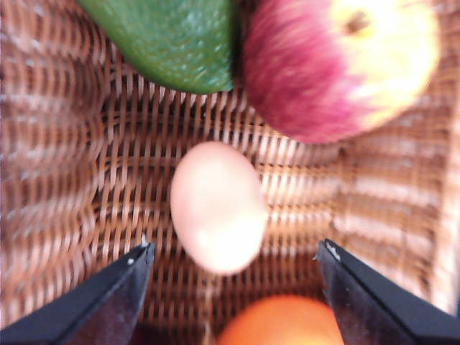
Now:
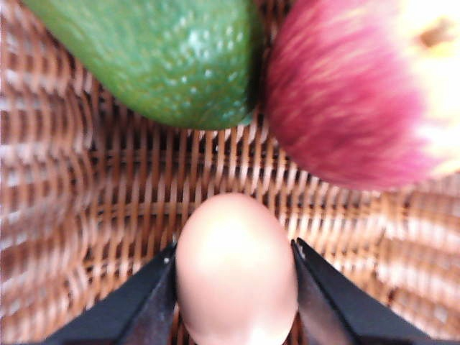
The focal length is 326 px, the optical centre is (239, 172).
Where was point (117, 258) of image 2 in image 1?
[120, 202]
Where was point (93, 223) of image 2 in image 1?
[101, 171]
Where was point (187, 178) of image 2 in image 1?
[179, 137]
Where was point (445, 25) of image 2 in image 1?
[361, 15]
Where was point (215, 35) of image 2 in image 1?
[206, 16]
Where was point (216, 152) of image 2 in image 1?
[204, 117]
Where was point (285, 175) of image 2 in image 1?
[260, 138]
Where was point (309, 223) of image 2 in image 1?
[279, 179]
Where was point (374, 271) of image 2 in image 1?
[331, 221]
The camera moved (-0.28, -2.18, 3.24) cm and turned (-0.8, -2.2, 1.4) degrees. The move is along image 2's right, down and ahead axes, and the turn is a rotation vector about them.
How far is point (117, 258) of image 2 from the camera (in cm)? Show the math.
In image 1: (120, 202)
Lens distortion: small
With the camera's turn undone = (120, 202) rotated by (0.8, 2.2, -1.4) degrees = (135, 200)
Shift in y = 200 - 258 = -58 px
Pixels from centre = 200 - 172 = 28 px
Depth = (focal length * move down - pixels from centre * move ahead) / shift = (326 * (-2.18) - 28 * 3.24) / (-58) = (-710.68 - 90.72) / (-58) = -801.4 / (-58) = 13.8 cm
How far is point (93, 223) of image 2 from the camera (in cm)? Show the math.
In image 1: (101, 171)
Lens distortion: small
With the camera's turn undone = (101, 171) rotated by (0.8, 2.2, -1.4) degrees = (115, 170)
Shift in y = 170 - 223 = -53 px
Pixels from centre = 170 - 172 = -2 px
Depth = (focal length * move down - pixels from centre * move ahead) / shift = (326 * (-2.18) - (-2) * 3.24) / (-53) = (-710.68 - (-6.48)) / (-53) = -704.2 / (-53) = 13.3 cm
